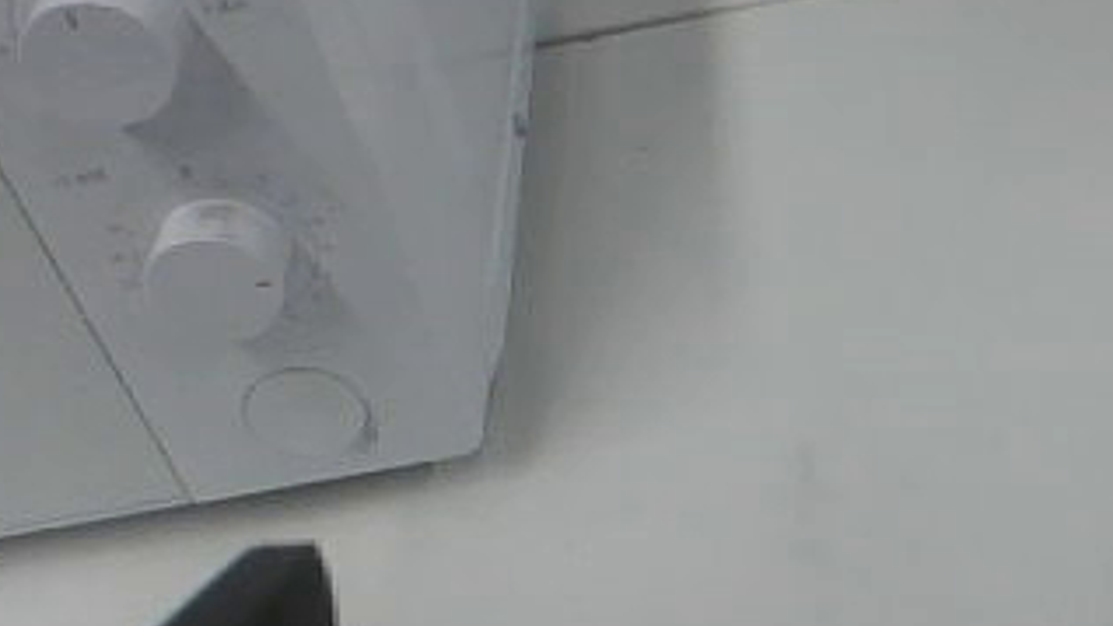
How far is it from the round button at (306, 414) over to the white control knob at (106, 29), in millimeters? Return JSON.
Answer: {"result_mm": 133}
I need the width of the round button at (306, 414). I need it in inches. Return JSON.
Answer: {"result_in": 1.3}
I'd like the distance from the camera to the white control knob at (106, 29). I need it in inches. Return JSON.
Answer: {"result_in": 15.5}
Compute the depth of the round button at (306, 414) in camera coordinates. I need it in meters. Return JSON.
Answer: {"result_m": 0.481}
